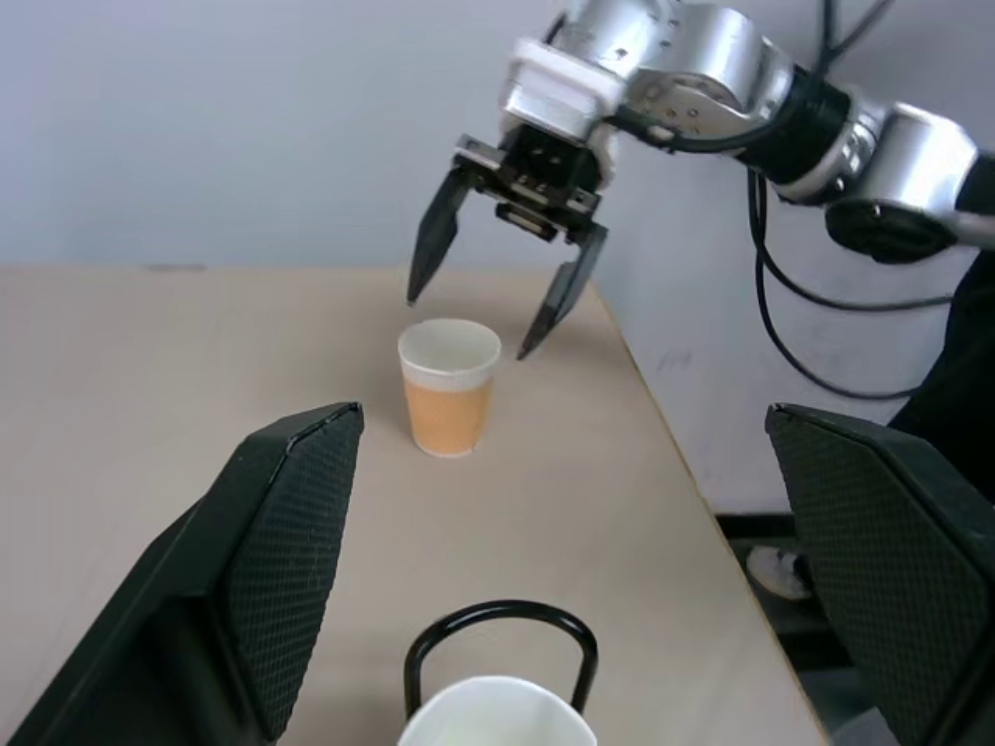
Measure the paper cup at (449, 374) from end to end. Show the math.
Actual span ≈ 10.0 cm
Edges: (449, 319), (449, 456)
Span in the image = 456 − 319 = 137 px
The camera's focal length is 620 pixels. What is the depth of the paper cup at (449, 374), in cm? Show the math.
Distance from the camera = focal length × actual span ÷ span in the image = 620 × 10.0 ÷ 137 = 45.3 cm
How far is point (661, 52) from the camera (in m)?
0.31
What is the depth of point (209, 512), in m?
0.07
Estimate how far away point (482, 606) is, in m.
0.22
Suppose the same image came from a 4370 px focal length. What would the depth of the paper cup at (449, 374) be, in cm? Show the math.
Distance from the camera = focal length × actual span ÷ span in the image = 4370 × 10.0 ÷ 137 = 319.0 cm
